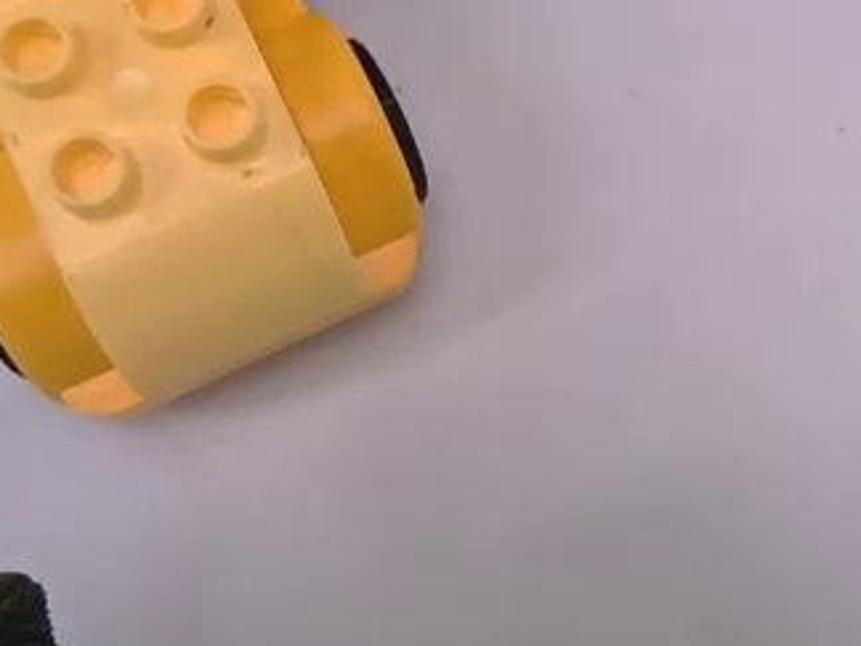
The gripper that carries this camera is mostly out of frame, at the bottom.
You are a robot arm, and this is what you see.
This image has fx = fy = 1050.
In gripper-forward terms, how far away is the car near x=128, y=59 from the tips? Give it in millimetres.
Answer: 52
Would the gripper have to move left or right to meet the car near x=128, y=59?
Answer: left
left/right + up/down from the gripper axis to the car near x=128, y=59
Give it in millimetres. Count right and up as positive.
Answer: [-51, 38]
